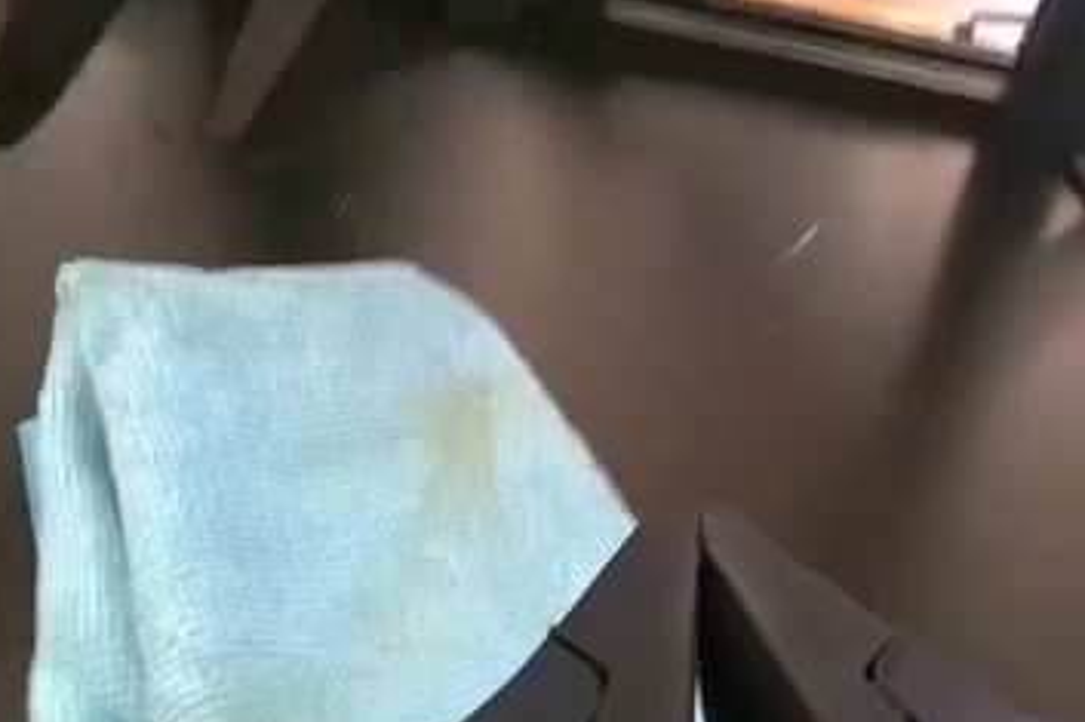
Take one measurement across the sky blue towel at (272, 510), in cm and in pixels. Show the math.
Physical size ≈ 10.8 cm
Edge pixels: (32, 510), (622, 510)
Size in pixels = 622 − 32 = 590 px
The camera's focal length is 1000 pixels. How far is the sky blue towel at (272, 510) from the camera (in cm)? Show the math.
Distance = focal length × physical size ÷ size in pixels = 1000 × 10.8 ÷ 590 = 18.3 cm
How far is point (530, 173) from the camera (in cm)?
33.3
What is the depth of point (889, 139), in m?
0.409
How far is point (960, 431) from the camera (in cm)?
26.0
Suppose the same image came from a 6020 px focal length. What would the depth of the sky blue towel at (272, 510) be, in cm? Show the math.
Distance = focal length × physical size ÷ size in pixels = 6020 × 10.8 ÷ 590 = 110.2 cm
